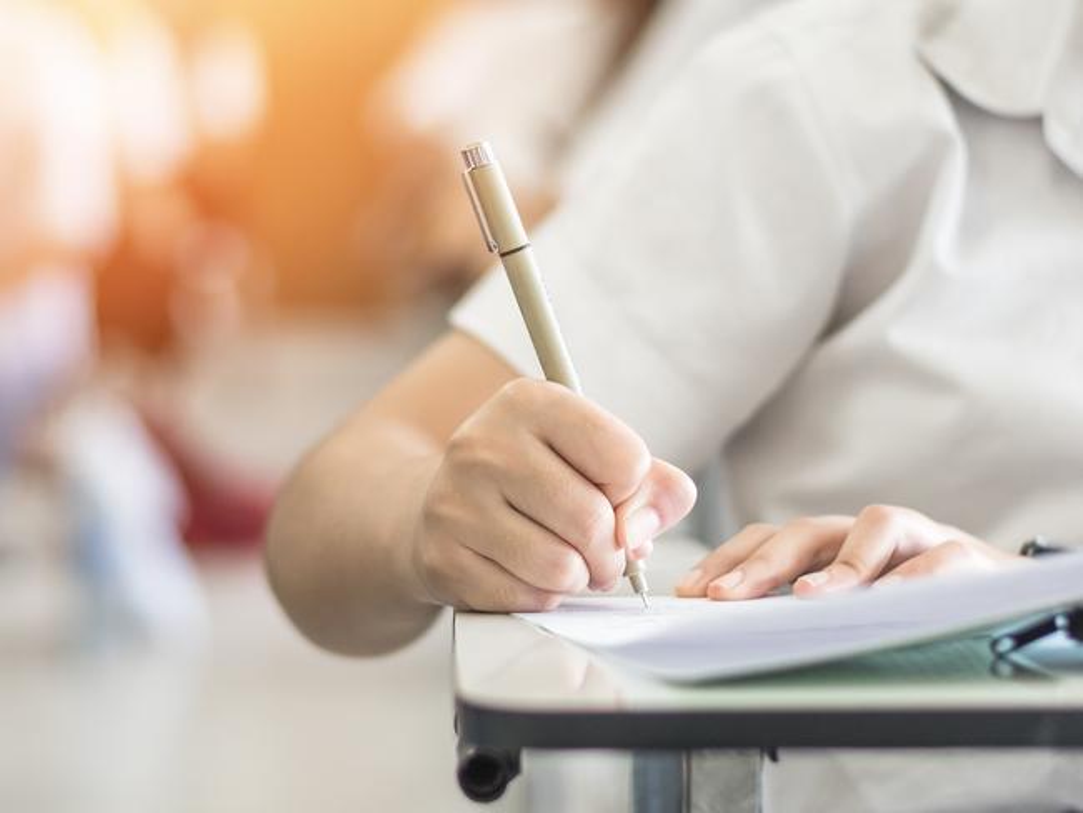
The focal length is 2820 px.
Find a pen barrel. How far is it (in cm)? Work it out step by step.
Location: (540, 319)
Edge pixels: (515, 252), (573, 392)
Size in pixels = √((573 − 515)² + (392 − 252)²) = 152 px
True size ≈ 4.4 cm
Distance from the camera = focal length × true size ÷ size in pixels = 2820 × 4.4 ÷ 152 = 81.6 cm
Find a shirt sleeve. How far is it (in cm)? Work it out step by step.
Location: (692, 254)
Edge pixels: (605, 407), (795, 67)
Size in pixels = √((795 − 605)² + (407 − 67)²) = 389 px
True size ≈ 13.8 cm
Distance from the camera = focal length × true size ÷ size in pixels = 2820 × 13.8 ÷ 389 = 100.0 cm
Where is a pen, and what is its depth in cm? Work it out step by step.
Location: (525, 285)
Edge pixels: (472, 145), (648, 605)
Size in pixels = √((648 − 472)² + (605 − 145)²) = 493 px
True size ≈ 14.2 cm
Distance from the camera = focal length × true size ÷ size in pixels = 2820 × 14.2 ÷ 493 = 81.2 cm
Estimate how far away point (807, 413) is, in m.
1.024
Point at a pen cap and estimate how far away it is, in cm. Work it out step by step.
Location: (492, 199)
Edge pixels: (472, 144), (512, 250)
Size in pixels = √((512 − 472)² + (250 − 144)²) = 113 px
True size ≈ 3.3 cm
Distance from the camera = focal length × true size ÷ size in pixels = 2820 × 3.3 ÷ 113 = 82.4 cm
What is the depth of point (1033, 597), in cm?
67.5
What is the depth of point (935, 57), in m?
1.008
